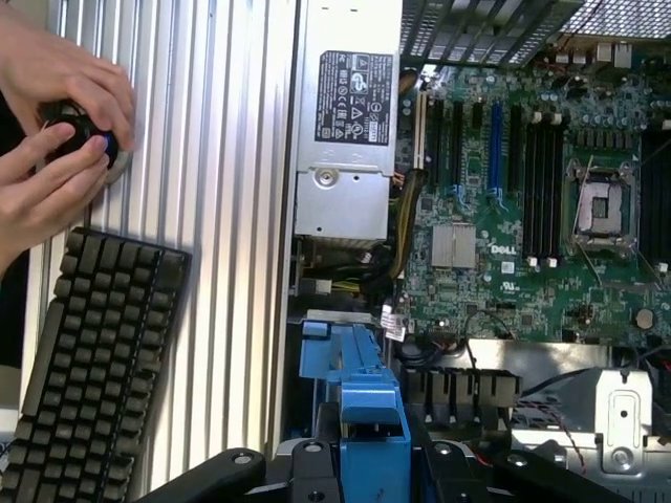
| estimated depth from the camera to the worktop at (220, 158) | 18 in |
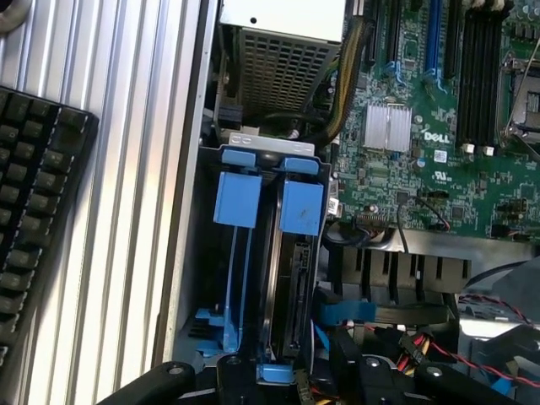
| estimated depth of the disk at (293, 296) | 7 in |
